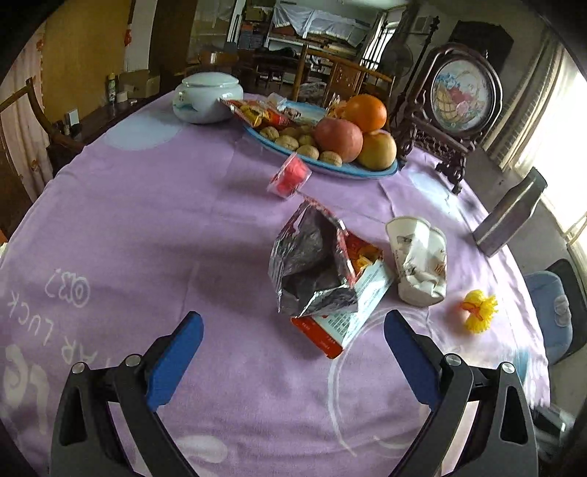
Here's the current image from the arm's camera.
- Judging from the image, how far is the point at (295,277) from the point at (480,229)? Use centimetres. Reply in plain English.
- The real-world distance between the point at (295,277) and the point at (480,229) is approximately 42.5 centimetres.
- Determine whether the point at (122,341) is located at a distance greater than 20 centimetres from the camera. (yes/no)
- no
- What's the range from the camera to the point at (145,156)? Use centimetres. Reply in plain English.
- Measured from the camera, the point at (145,156) is 25.0 centimetres away.
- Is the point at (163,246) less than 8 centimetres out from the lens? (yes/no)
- no
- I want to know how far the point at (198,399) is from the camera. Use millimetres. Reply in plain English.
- Measured from the camera, the point at (198,399) is 117 millimetres away.
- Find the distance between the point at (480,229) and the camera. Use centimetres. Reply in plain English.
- Measured from the camera, the point at (480,229) is 34.0 centimetres away.
